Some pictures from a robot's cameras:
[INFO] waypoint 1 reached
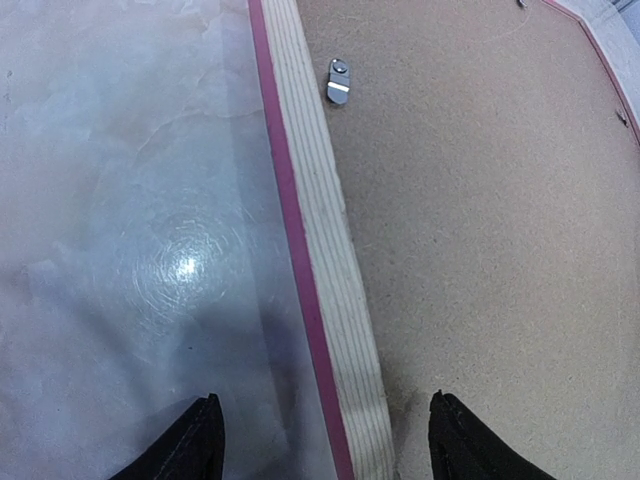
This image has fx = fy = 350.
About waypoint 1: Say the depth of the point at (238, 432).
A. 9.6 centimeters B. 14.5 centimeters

A

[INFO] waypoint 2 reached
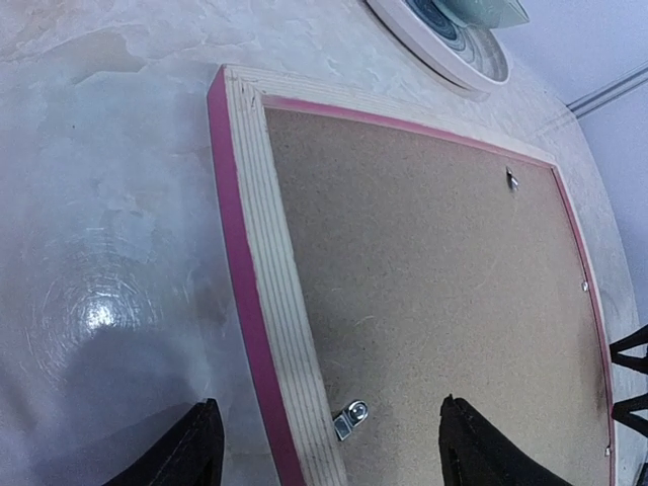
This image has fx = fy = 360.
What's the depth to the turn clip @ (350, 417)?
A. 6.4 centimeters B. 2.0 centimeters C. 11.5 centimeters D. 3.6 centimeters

C

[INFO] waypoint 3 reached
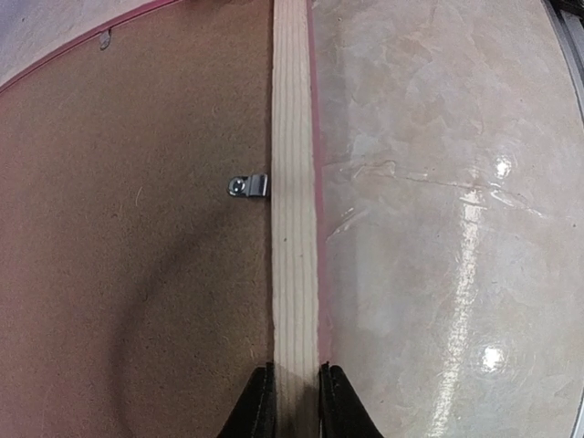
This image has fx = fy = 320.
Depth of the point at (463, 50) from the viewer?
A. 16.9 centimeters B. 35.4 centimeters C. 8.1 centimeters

A

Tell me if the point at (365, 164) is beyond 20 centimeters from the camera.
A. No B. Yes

A

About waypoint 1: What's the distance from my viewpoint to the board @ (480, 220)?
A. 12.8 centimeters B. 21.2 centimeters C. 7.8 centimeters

A

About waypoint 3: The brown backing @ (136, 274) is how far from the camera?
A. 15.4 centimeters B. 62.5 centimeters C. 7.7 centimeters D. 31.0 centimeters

A

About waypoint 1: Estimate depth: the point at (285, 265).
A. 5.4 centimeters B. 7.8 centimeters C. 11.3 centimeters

C

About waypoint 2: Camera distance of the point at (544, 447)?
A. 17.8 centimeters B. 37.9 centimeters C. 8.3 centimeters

A

